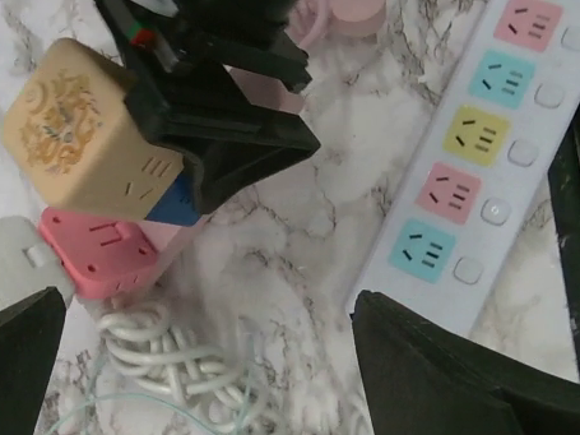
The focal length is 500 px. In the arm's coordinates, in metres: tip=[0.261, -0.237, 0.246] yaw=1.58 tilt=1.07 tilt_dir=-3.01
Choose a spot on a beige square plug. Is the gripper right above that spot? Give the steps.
Beige square plug: pixel (70, 134)
Where the gripper would land: (291, 322)
Offset right in the image ≈ -0.066 m
Offset up in the image ≈ 0.072 m
Image right, in the arm's axes = (cos(yaw), sin(yaw)) = (cos(1.58), sin(1.58)) = (-0.009, 1.000)
Image up, in the arm's axes = (-sin(yaw), cos(yaw)) = (-1.000, -0.009)
Move = offset right × image right + offset up × image up = -0.066 × (-0.009, 1.000) + 0.072 × (-1.000, -0.009) = (-0.071, -0.067) m
New position = tip + move = (0.261, -0.237) + (-0.071, -0.067) = (0.190, -0.304) m
Distance to move = √((-0.071)² + (-0.067)²) = 0.098 m
Lined up (within 0.02 m)? 0.098 ≥ 0.02, so no
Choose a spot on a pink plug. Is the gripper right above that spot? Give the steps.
Pink plug: pixel (107, 255)
Where the gripper would land: (291, 322)
Offset right in the image ≈ -0.099 m
Offset up in the image ≈ 0.039 m
Image right, in the arm's axes = (cos(yaw), sin(yaw)) = (cos(1.58), sin(1.58)) = (-0.009, 1.000)
Image up, in the arm's axes = (-sin(yaw), cos(yaw)) = (-1.000, -0.009)
Move = offset right × image right + offset up × image up = -0.099 × (-0.009, 1.000) + 0.039 × (-1.000, -0.009) = (-0.038, -0.099) m
New position = tip + move = (0.261, -0.237) + (-0.038, -0.099) = (0.223, -0.336) m
Distance to move = √((-0.038)² + (-0.099)²) = 0.106 m
Lined up (within 0.02 m)? 0.106 ≥ 0.02, so no
